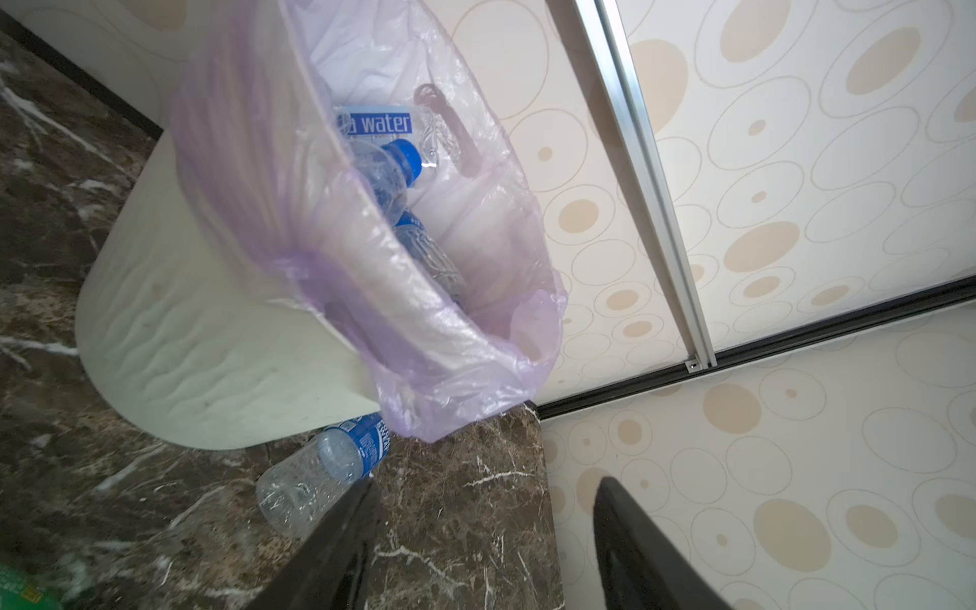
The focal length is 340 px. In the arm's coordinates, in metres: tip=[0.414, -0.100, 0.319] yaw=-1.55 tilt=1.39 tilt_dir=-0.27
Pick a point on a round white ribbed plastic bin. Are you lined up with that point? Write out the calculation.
Round white ribbed plastic bin: pixel (211, 343)
Where the gripper would land, going straight down: (76, 595)
Offset right in the image ≈ -0.045 m (as if seen from straight overhead; perspective puts the point's pixel right of the landing spot)
Offset up in the image ≈ 0.085 m
Image right, in the arm's axes = (cos(yaw), sin(yaw)) = (cos(-1.55), sin(-1.55)) = (0.021, -1.000)
Image up, in the arm's axes = (-sin(yaw), cos(yaw)) = (1.000, 0.021)
Move = offset right × image right + offset up × image up = -0.045 × (0.021, -1.000) + 0.085 × (1.000, 0.021) = (0.084, 0.047) m
New position = tip + move = (0.414, -0.100) + (0.084, 0.047) = (0.498, -0.053) m
Distance to move = √(0.084² + 0.047²) = 0.096 m
Lined up (within 0.02 m)? 0.096 ≥ 0.02, so no
